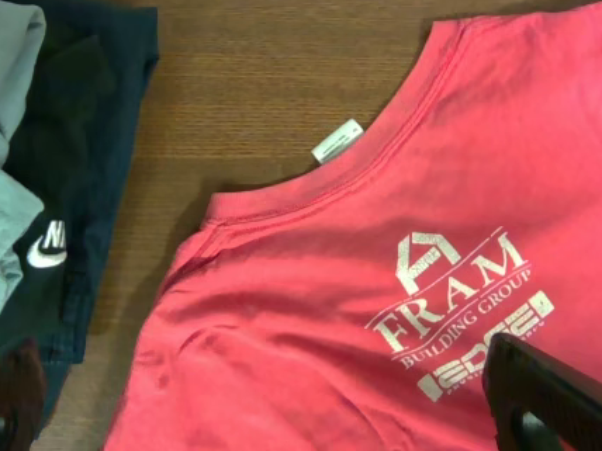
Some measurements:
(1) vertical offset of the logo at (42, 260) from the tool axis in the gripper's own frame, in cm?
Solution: 6.0 down
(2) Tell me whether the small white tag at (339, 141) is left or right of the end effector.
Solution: right
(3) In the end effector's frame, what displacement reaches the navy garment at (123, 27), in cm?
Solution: 7.5 left; 4.8 up; 18.5 forward
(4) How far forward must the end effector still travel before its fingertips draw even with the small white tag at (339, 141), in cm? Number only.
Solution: 20.0
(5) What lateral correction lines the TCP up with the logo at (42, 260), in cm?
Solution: 11.5 left
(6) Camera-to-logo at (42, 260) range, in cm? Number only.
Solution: 23.6
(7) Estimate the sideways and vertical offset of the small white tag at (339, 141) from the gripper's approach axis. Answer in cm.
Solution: 4.6 right; 2.1 down
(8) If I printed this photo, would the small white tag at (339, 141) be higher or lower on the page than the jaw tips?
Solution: higher
